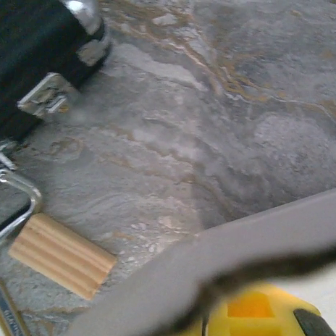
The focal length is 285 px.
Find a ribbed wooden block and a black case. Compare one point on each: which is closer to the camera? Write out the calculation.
Ribbed wooden block: at (61, 255), depth ≈ 17.9 cm
Black case: at (6, 58), depth ≈ 12.8 cm
Depths: 12.8 < 17.9
Answer: black case
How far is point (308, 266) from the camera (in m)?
0.204
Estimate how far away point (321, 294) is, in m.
0.206
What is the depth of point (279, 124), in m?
0.210
